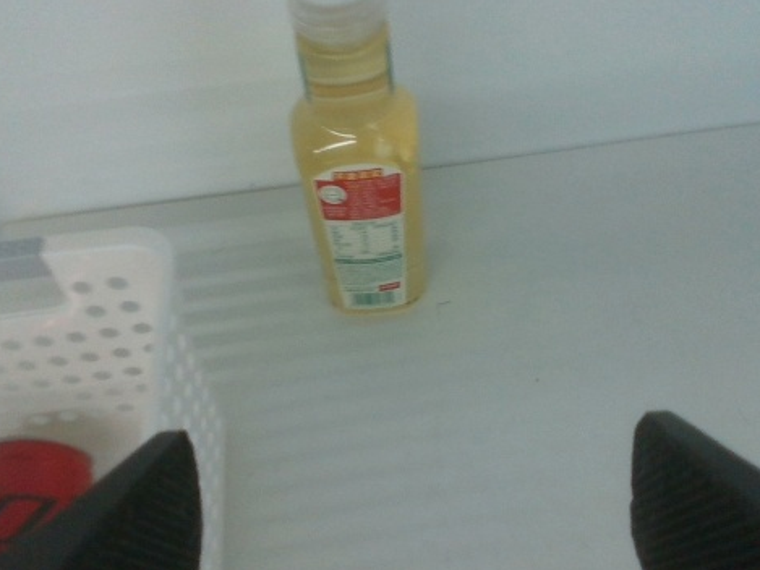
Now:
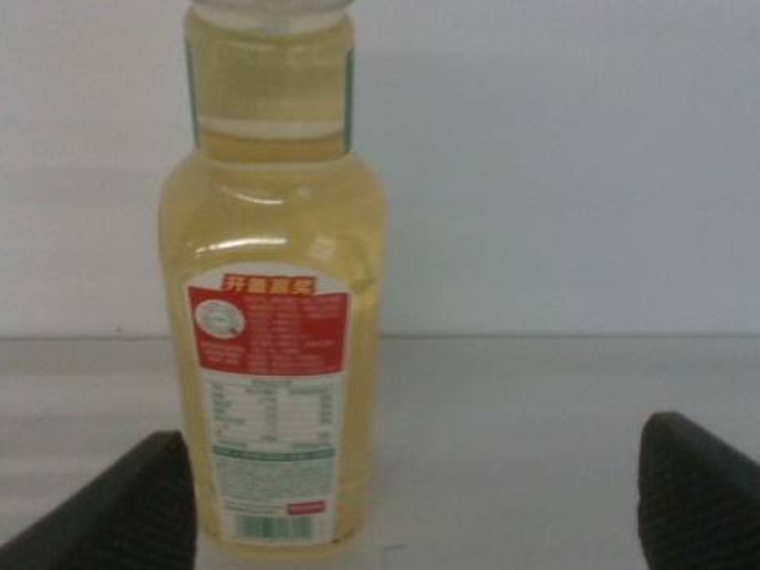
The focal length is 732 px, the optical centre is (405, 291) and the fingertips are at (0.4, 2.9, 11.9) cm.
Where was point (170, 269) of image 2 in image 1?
[303, 172]
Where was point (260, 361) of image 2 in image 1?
[356, 213]
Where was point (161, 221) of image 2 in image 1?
[293, 140]
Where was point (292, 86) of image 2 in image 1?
[357, 61]
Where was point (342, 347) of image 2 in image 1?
[400, 200]
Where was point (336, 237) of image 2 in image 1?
[389, 139]
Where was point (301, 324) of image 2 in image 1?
[376, 192]
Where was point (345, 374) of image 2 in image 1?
[404, 214]
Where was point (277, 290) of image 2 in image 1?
[362, 177]
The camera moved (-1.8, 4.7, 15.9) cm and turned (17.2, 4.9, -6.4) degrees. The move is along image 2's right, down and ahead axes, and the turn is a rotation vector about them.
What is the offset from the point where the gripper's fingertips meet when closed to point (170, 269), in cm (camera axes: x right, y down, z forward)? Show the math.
Same point in image 1: (303, 172)
Lens distortion: small
Corrected for the turn = (303, 172) rotated by (-17.2, -4.9, 6.4) degrees = (240, 379)
Shift in y = 379 − 269 = 110 px
Pixels from centre = 379 − 291 = 88 px
Depth = (focal length × move down − pixels from centre × move ahead) ÷ shift = (732 × 4.7 − 88 × 15.9) ÷ 110 = (3440.4 − 1399.2) ÷ 110 = 2041.2 ÷ 110 = 18.6 cm
Right of the camera = (x − centre x) × depth ÷ focal length = (170 − 405) × 18.6 ÷ 732 = -6.0 cm
Down from the camera = (y − centre y) × depth ÷ focal length = (269 − 291) × 18.6 ÷ 732 = -0.6 cm
From the fingertips = (right, down, depth) − fingertips = (-6.0, -0.6, 18.6) − (0.4, 2.9, 11.9) = (-6.4, -3.5, 6.7) cm
Between the fingers? no
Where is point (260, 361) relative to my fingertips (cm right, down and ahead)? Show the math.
Same point in image 1: (356, 213)
Lens distortion: small
Corrected for the turn = (356, 213) rotated by (-17.2, -4.9, 6.4) degrees = (288, 426)
Shift in y = 426 − 361 = 65 px
Pixels from centre = 426 − 291 = 135 px
Depth = (focal length × move down − pixels from centre × move ahead) ÷ shift = (732 × 4.7 − 135 × 15.9) ÷ 65 = (3440.4 − 2146.5) ÷ 65 = 1293.9 ÷ 65 = 19.9 cm
Right of the camera = (x − centre x) × depth ÷ focal length = (260 − 405) × 19.9 ÷ 732 = -3.9 cm
Down from the camera = (y − centre y) × depth ÷ focal length = (361 − 291) × 19.9 ÷ 732 = 1.9 cm
From the fingertips = (right, down, depth) − fingertips = (-3.9, 1.9, 19.9) − (0.4, 2.9, 11.9) = (-4.3, -1.0, 8.0) cm
Between the fingers? no
